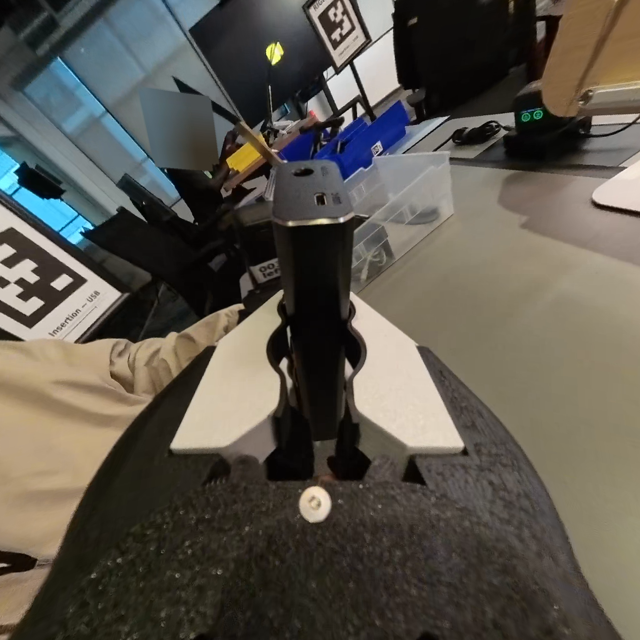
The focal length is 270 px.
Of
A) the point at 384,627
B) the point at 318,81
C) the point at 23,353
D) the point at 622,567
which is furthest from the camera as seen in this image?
the point at 318,81

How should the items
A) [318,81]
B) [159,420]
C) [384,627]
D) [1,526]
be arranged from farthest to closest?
[318,81], [1,526], [159,420], [384,627]

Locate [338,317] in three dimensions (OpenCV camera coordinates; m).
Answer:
(0.007, -0.001, 0.104)

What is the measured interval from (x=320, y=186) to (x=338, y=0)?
6.475 ft

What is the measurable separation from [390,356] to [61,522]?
1.347 feet

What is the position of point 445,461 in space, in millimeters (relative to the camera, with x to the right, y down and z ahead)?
(28, 32, 60)

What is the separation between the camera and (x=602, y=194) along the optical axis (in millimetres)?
333

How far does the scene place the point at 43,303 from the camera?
54.4 cm

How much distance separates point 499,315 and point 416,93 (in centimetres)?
160.8

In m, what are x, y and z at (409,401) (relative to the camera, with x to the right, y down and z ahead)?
(0.025, 0.022, 0.074)

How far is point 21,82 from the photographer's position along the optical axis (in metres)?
3.458

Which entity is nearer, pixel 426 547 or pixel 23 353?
pixel 426 547

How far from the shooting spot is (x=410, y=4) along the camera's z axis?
1286 millimetres

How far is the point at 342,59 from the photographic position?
144.6 cm

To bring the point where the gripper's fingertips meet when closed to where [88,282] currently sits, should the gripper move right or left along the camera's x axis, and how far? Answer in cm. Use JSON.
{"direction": "left", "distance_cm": 53.2}

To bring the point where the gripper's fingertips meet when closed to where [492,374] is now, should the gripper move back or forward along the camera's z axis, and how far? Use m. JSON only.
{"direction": "forward", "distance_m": 0.118}

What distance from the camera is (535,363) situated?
25.6 cm

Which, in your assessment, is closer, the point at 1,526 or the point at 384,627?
the point at 384,627

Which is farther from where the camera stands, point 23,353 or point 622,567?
point 23,353

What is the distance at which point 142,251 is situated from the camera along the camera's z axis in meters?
1.216

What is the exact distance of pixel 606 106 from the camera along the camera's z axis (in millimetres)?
244

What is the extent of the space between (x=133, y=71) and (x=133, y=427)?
18.620 feet

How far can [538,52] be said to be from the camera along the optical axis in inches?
52.00

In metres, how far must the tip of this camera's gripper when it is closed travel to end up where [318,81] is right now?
4.083

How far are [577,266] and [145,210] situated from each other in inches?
85.16

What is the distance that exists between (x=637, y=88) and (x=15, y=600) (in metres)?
0.677

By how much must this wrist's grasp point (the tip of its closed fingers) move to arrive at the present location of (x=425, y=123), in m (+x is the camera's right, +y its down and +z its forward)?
(0.334, -0.604, 0.692)
